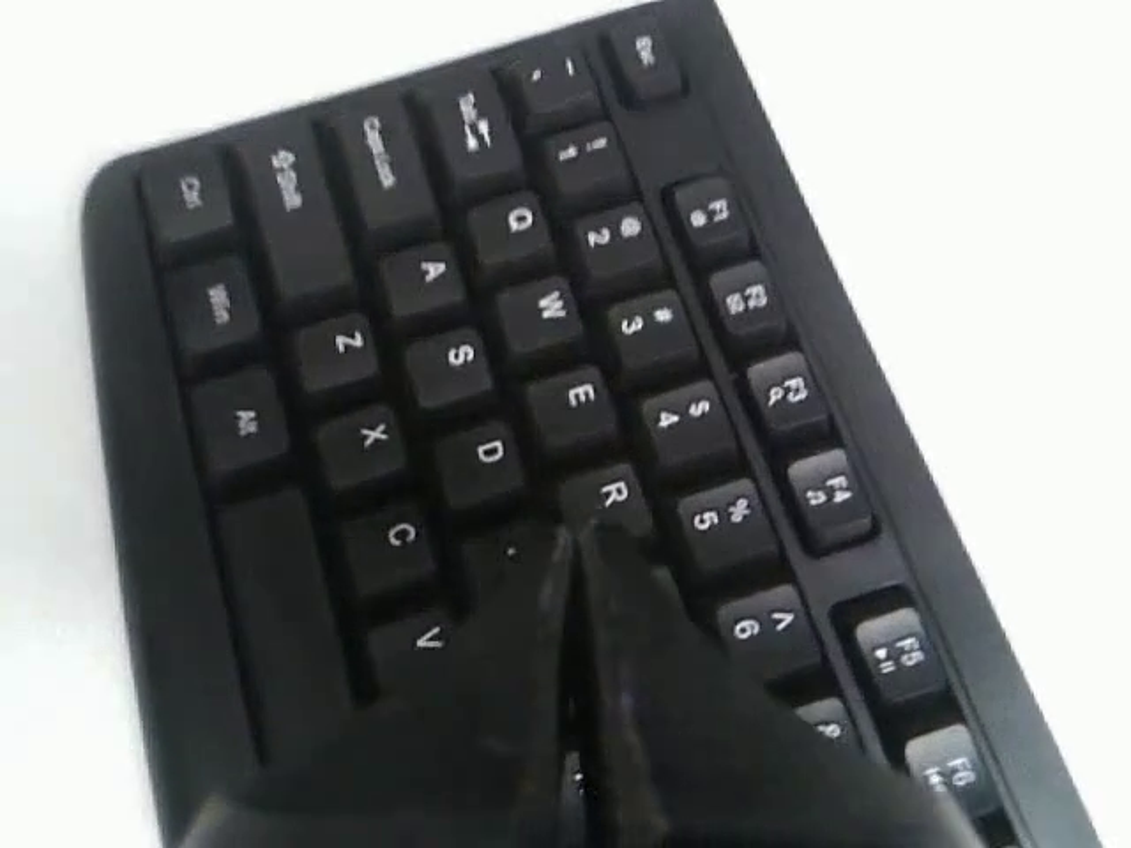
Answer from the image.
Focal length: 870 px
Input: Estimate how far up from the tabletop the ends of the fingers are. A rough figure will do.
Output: The drop is 0.04 m.
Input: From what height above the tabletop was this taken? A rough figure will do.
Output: It's 0.17 m up.
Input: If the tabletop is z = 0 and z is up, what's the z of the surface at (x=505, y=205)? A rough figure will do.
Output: Its height is 0.02 m.
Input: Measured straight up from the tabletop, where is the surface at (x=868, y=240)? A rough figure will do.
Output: Its height is 0.00 m.
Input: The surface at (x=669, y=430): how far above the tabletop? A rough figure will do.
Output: Its height is 0.02 m.
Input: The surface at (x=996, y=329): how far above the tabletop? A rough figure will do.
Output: It's 0.00 m up.
